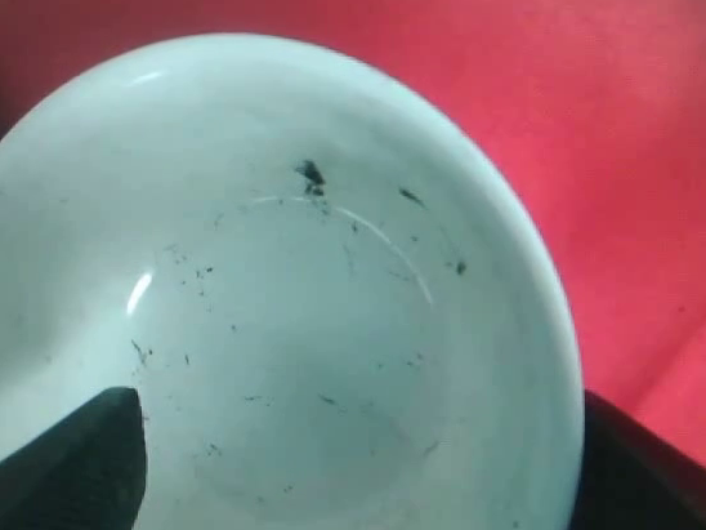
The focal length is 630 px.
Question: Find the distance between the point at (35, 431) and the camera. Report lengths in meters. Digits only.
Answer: 0.144

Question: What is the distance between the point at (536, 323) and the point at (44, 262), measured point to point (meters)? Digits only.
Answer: 0.104

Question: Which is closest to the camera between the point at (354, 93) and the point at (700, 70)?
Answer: point at (354, 93)

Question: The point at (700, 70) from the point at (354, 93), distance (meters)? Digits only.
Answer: 0.078

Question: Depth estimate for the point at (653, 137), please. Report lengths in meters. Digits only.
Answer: 0.139

